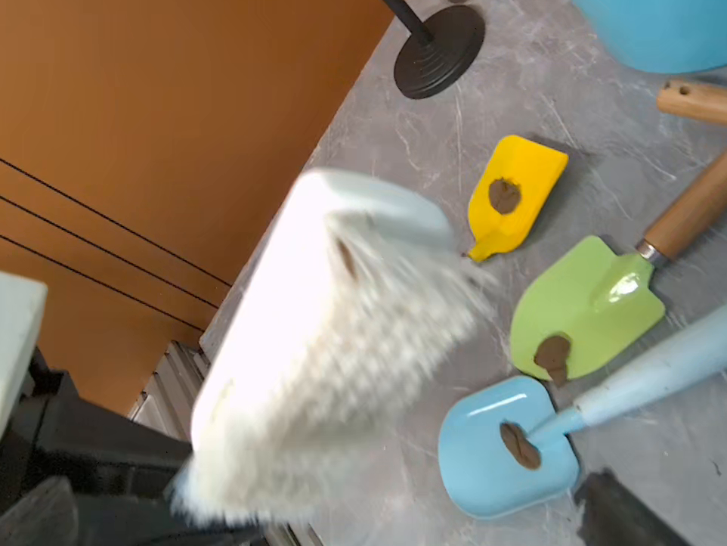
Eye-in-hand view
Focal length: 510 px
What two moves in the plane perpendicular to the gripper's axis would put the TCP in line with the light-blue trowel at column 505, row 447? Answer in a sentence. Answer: To center the light-blue trowel at column 505, row 447 on the tool axis, the gripper moves 11.3 cm right and 18.6 cm down.
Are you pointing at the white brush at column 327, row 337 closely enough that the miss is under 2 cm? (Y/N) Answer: N.
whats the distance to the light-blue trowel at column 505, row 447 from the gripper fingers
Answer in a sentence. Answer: The Euclidean distance from the gripper fingertips to the light-blue trowel at column 505, row 447 is 27.7 cm.
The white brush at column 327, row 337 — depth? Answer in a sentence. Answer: The white brush at column 327, row 337 has a depth from the camera of 8.9 cm.
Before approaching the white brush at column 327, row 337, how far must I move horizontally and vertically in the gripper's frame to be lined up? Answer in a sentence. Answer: The in-plane displacement from the gripper axis to the white brush at column 327, row 337 amounts to 0.1 cm left and 3.0 cm up.
